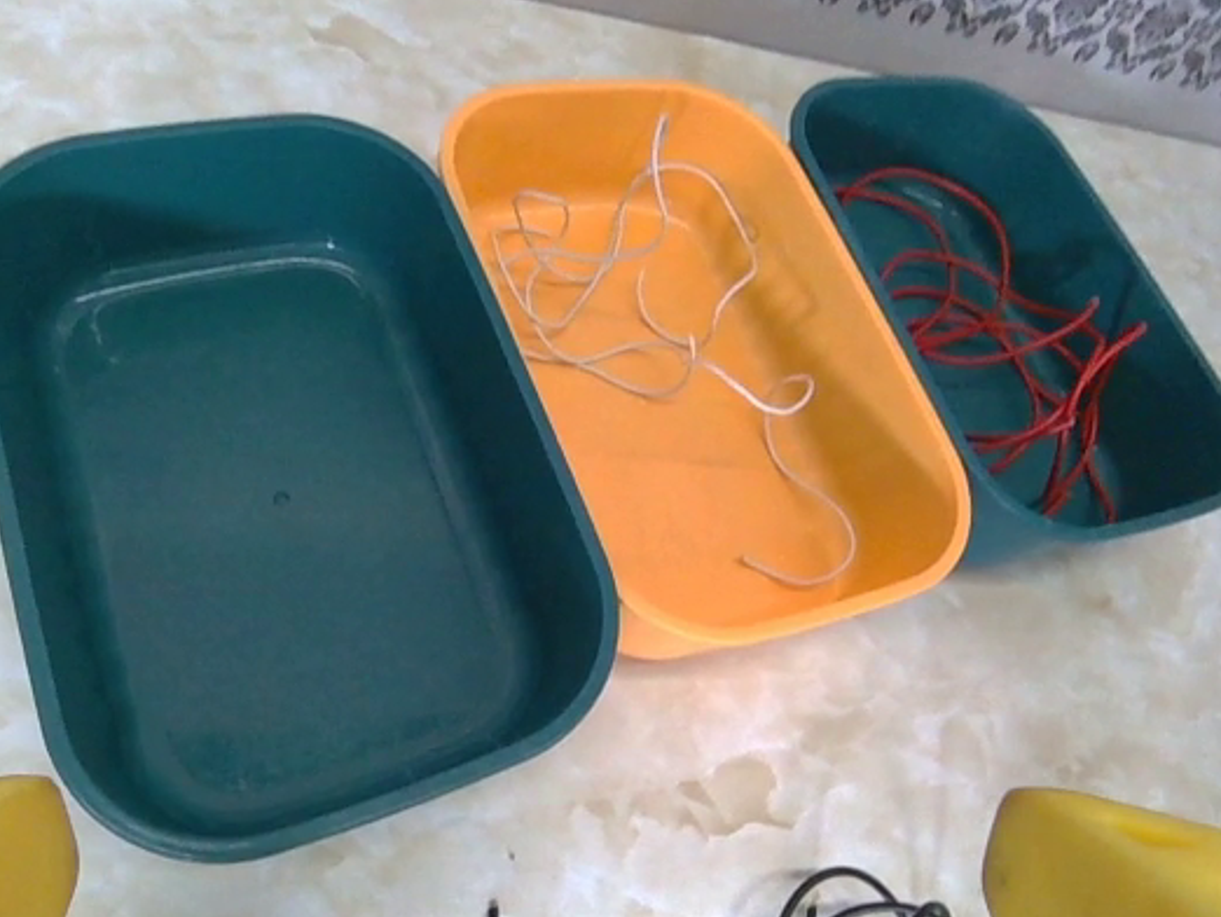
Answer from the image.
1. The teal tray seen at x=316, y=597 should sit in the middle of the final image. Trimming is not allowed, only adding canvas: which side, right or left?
left
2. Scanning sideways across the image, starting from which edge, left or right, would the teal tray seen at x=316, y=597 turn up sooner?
left
